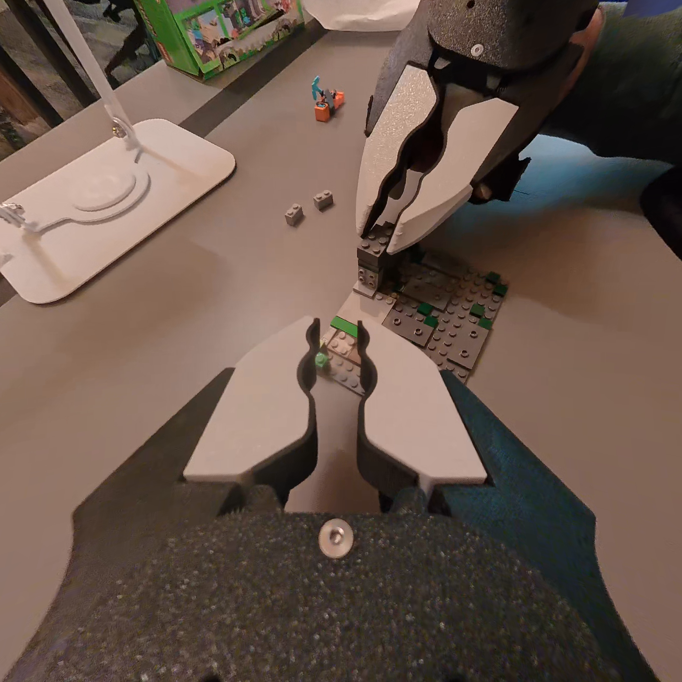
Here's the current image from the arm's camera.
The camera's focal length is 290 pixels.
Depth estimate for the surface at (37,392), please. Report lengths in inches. 8.0 inches
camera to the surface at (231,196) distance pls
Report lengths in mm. 278 millimeters
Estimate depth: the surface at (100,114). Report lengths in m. 0.361 meters
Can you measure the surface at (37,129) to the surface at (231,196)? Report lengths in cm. 249.1 centimeters
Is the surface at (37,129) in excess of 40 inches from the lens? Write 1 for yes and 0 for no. 1
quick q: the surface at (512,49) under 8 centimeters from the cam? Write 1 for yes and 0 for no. 0
